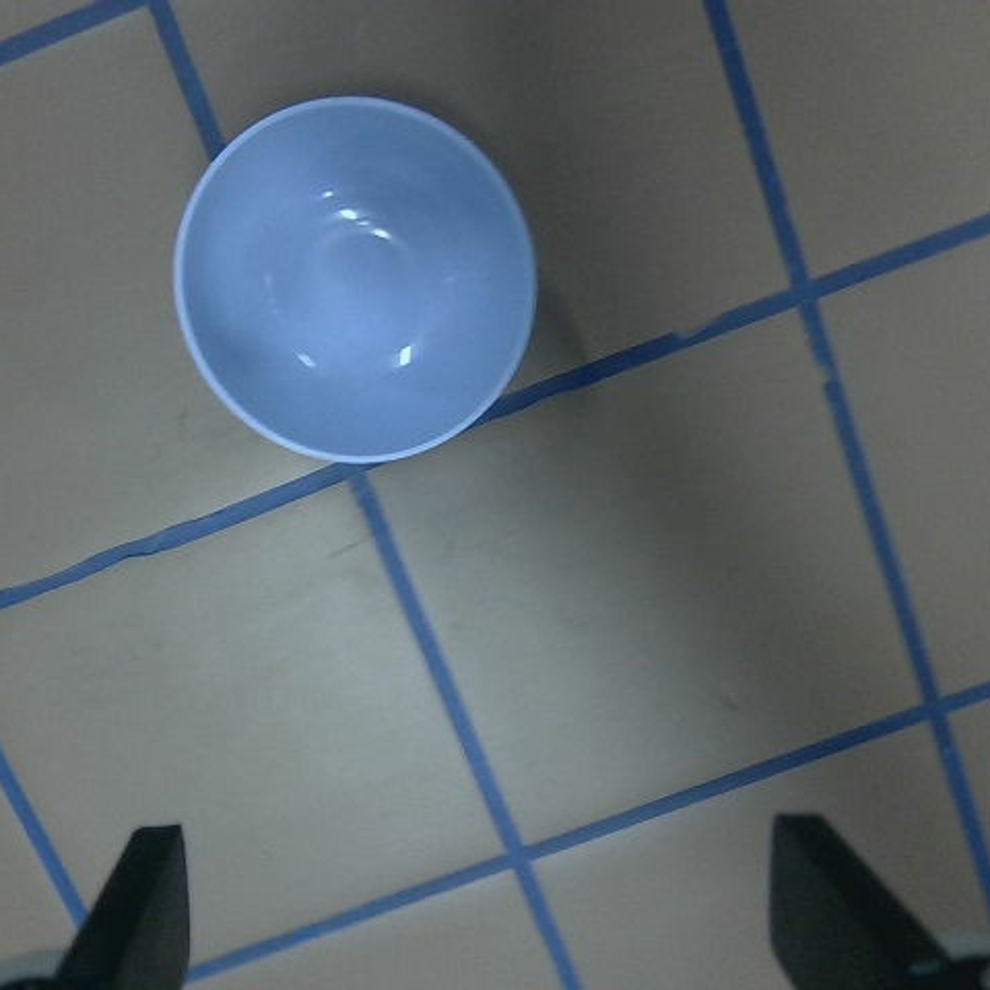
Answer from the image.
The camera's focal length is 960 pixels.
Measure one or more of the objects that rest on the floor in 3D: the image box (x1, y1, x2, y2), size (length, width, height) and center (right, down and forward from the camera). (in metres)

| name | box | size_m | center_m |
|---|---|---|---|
| light blue bowl | [173, 97, 536, 462] | [0.151, 0.147, 0.063] | [-0.063, -0.095, 0.436] |

